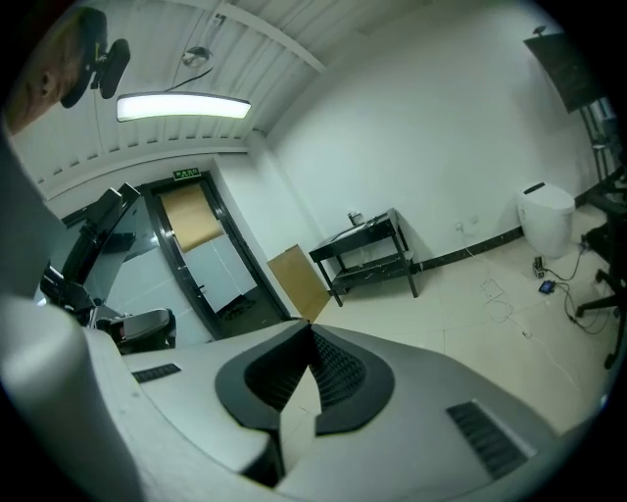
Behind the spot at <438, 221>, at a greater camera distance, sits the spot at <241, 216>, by 0.51 meters.
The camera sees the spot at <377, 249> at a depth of 1.69 meters.
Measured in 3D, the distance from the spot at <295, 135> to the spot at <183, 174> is 1.53 meters.
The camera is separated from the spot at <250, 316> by 1.75 meters.
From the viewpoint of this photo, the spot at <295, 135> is 1.69 meters away.
